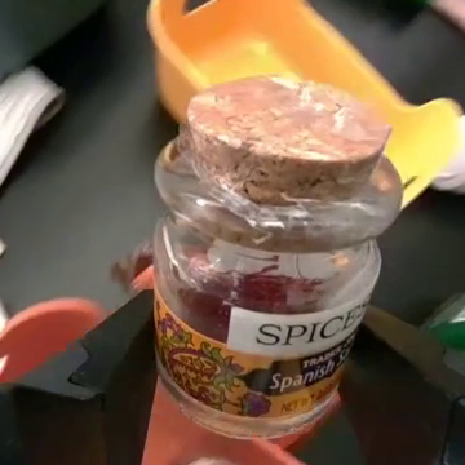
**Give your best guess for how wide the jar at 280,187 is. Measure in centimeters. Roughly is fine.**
Looks like 4 cm.

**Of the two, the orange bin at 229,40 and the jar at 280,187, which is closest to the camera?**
Closer: the jar

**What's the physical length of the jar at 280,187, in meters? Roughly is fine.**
Best guess, 0.07 m.

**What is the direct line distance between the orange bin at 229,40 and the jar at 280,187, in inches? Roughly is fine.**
About 9 in.

